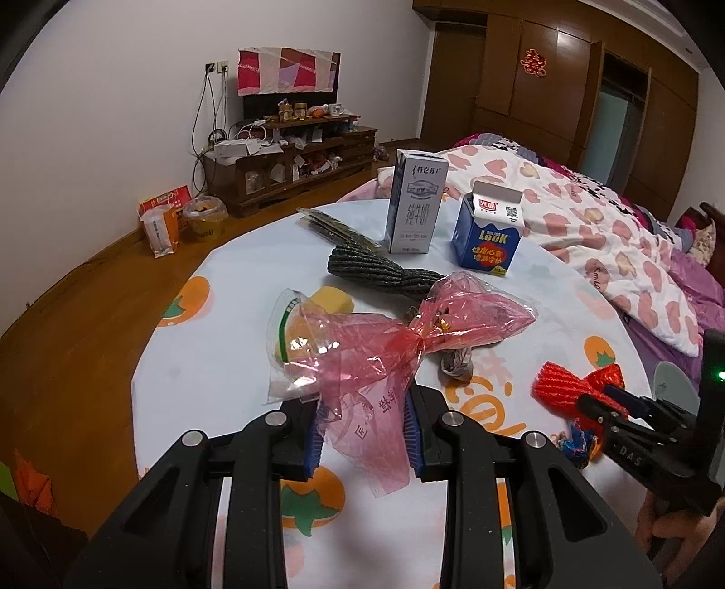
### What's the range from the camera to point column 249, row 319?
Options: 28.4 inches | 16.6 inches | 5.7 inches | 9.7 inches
9.7 inches

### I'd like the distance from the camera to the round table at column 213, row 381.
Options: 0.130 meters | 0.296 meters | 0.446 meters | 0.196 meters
0.196 meters

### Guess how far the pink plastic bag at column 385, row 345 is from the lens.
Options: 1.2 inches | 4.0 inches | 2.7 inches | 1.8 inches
4.0 inches

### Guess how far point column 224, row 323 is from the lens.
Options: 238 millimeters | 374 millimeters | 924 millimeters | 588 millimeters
238 millimeters

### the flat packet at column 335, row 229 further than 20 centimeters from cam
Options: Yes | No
Yes

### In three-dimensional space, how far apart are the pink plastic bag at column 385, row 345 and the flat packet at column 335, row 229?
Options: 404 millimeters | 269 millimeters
269 millimeters

